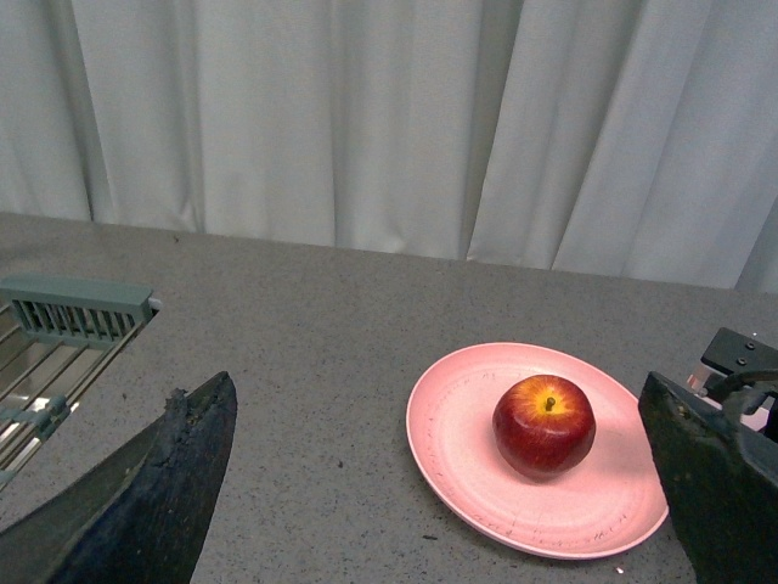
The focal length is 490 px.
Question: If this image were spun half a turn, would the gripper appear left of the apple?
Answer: no

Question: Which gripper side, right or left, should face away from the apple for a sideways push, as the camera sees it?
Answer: left

